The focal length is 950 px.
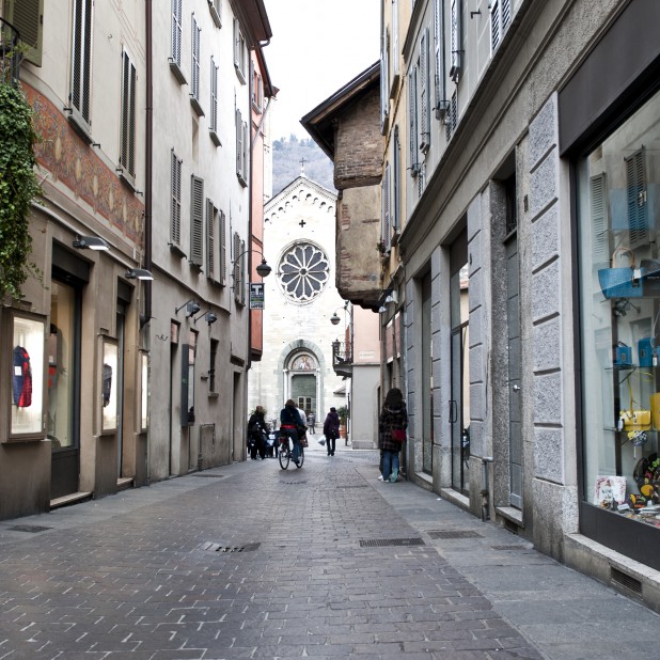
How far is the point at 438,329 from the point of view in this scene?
1379cm

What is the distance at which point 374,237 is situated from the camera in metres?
26.3

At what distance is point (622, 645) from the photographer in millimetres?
4628

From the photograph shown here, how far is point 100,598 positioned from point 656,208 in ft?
14.1

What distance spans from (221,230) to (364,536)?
1673 centimetres

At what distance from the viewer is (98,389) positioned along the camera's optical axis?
1289cm

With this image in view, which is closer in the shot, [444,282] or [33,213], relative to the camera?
[33,213]

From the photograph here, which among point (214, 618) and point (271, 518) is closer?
point (214, 618)

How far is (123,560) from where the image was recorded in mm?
7631

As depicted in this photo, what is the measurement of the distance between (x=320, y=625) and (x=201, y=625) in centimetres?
67

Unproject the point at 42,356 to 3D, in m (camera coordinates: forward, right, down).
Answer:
(10.63, -3.25, 0.30)

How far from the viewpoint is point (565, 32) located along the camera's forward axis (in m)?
7.19

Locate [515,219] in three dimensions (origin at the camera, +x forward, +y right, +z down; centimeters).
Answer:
(974, 190, -113)

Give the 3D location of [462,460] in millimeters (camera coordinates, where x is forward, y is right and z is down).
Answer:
(12592, 1761, 1733)

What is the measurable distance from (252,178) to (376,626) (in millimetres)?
28768

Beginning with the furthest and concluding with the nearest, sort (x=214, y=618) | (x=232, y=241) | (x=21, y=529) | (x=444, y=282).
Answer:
(x=232, y=241) > (x=444, y=282) > (x=21, y=529) > (x=214, y=618)

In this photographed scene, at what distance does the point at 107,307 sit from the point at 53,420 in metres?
2.19

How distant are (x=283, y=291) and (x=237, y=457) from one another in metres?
30.9

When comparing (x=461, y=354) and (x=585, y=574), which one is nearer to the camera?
(x=585, y=574)

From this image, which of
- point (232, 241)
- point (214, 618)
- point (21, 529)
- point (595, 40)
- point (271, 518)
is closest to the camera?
point (214, 618)

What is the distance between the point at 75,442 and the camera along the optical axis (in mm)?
12672

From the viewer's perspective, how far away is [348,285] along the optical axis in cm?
2640

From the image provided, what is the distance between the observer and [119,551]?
8097mm
